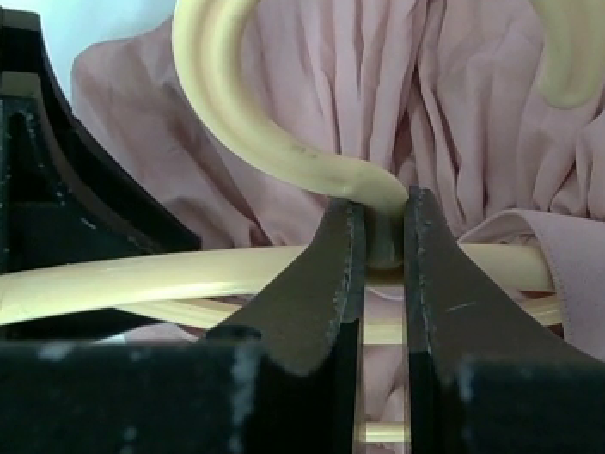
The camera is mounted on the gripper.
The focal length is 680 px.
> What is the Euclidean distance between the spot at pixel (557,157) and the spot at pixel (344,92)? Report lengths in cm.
12.3 cm
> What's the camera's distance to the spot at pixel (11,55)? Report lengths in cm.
22.9 cm
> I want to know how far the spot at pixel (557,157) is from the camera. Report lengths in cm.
31.9 cm
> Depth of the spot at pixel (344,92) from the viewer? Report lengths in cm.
37.6 cm
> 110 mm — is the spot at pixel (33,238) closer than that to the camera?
no
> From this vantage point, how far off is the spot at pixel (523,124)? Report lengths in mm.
329 mm
